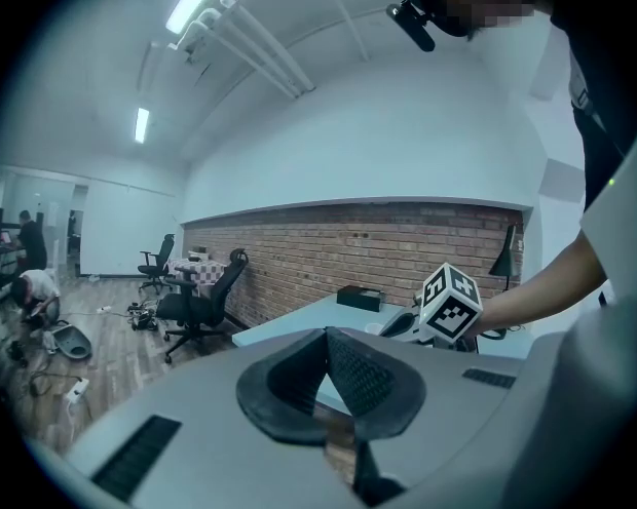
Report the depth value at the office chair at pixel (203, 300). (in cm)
141.7 cm.
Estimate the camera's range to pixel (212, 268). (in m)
1.757 m.
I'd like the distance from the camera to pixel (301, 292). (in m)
1.307 m.
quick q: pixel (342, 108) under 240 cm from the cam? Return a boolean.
True
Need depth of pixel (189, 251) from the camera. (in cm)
207.7 cm.
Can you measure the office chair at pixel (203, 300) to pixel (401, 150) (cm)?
217.1 cm.
